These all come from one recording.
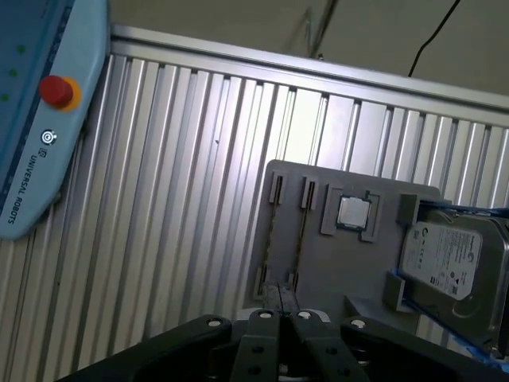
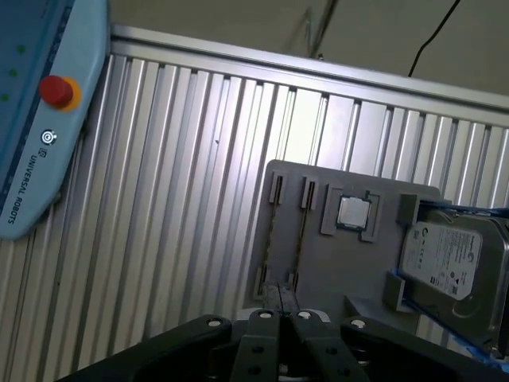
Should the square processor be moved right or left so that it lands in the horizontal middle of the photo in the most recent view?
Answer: left
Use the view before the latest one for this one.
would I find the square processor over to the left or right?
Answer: right
